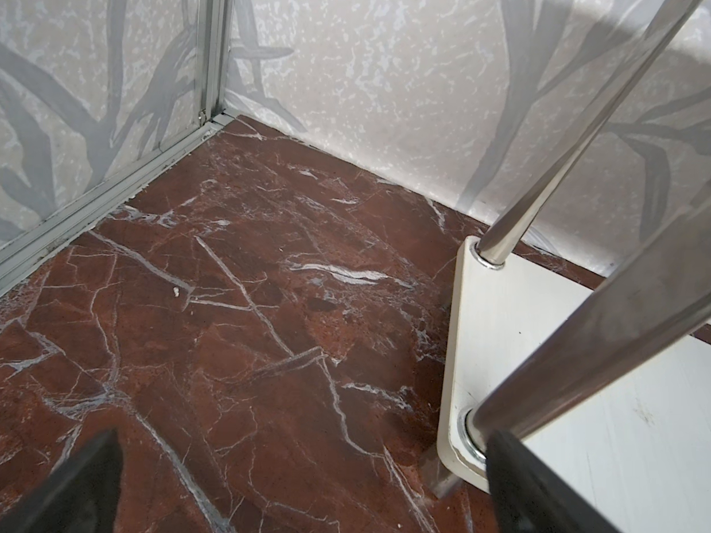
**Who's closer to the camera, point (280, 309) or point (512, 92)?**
Point (280, 309)

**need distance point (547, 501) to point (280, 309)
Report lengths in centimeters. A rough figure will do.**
Approx. 27 cm

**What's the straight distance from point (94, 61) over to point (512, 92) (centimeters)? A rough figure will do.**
Approx. 45 cm

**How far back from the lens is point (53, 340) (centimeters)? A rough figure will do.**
Approx. 24 cm

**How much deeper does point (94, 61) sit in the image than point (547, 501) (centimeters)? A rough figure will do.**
Approx. 26 cm

